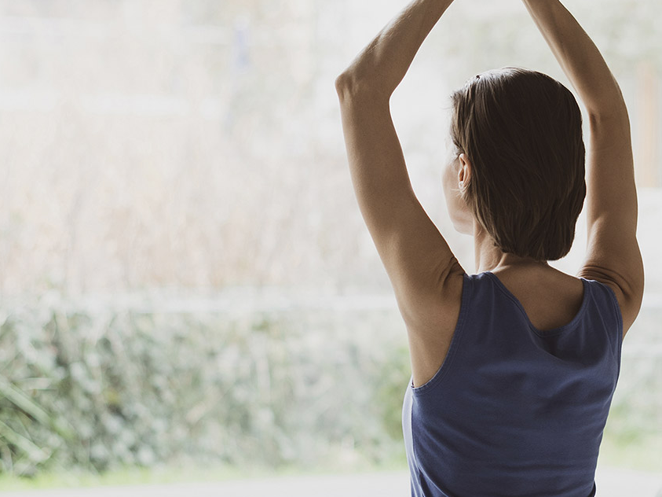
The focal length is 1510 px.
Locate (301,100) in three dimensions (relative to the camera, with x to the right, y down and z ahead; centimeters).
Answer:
(-9, -49, 508)

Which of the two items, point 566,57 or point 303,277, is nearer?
point 566,57

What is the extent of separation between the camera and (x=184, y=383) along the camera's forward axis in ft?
16.9

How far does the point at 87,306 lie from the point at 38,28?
0.89m

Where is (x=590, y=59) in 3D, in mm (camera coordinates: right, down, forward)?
(293, -214, 1692)

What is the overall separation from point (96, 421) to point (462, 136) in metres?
3.72

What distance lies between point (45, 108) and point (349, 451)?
1.57 m

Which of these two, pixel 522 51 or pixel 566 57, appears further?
pixel 522 51

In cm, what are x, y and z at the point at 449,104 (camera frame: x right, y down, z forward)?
(13, -15, 161)

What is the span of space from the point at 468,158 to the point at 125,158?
11.4ft

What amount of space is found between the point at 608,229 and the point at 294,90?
347cm

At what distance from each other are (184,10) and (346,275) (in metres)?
1.03

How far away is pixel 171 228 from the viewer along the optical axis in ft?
16.4

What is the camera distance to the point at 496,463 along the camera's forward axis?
1.45 metres

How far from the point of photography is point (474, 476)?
57.3 inches

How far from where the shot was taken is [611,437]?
17.7ft

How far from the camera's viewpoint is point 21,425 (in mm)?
4927

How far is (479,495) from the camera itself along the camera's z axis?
4.80 feet

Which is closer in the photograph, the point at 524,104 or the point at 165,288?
the point at 524,104

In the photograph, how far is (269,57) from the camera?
200 inches

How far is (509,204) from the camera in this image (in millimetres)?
1516
